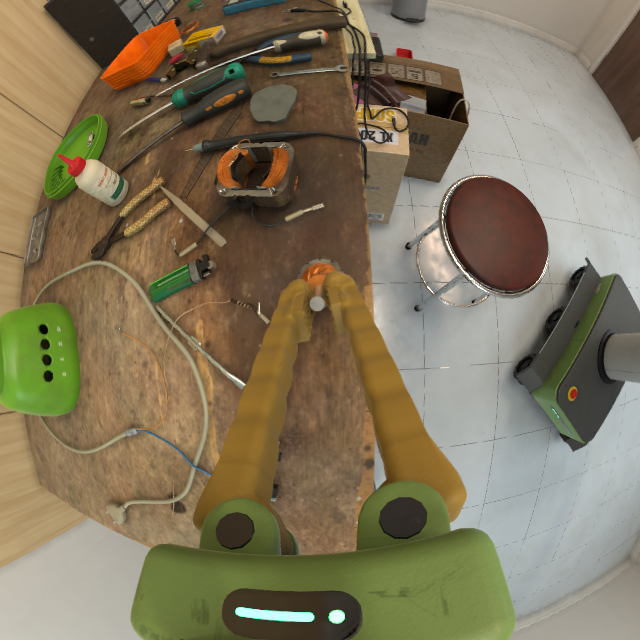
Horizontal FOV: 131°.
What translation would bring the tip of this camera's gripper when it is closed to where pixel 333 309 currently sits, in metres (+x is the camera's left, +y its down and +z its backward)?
(-0.007, 0.010, 0.036)

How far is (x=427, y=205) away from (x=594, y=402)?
96.4 centimetres

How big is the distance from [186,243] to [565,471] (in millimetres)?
1578

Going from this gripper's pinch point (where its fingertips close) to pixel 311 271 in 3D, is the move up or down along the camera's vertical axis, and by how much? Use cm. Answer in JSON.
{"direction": "up", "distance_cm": 2.1}

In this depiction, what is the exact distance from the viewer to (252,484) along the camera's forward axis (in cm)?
6.0

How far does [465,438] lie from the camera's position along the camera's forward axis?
0.871 meters

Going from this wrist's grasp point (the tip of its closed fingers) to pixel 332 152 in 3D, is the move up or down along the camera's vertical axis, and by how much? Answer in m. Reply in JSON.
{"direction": "up", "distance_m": 0.167}

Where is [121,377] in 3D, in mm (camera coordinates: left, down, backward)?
(241, 70, -274)

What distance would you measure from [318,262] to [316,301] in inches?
2.86

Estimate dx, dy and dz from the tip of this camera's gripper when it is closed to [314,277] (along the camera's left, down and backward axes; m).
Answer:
(0.003, -0.013, -0.011)

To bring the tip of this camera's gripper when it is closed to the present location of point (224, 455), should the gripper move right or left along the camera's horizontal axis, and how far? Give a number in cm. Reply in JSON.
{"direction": "left", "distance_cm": 2.6}

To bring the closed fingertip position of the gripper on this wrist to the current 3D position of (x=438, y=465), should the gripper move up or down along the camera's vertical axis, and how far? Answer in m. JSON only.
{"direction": "down", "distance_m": 0.047}

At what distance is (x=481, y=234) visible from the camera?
1.579 feet

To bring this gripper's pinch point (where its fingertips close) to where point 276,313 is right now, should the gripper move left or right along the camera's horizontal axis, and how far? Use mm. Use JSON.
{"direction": "left", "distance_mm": 22}

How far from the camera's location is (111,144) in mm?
313

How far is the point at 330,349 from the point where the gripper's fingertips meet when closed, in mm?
89

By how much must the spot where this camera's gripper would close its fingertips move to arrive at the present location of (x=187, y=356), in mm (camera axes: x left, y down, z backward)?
(134, 52, -87)

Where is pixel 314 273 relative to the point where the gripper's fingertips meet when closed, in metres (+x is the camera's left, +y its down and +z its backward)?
(0.004, -0.019, -0.027)

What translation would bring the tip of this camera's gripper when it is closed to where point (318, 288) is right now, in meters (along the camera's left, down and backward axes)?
(0.001, -0.004, 0.003)

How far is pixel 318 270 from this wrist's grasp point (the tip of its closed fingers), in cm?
3.5
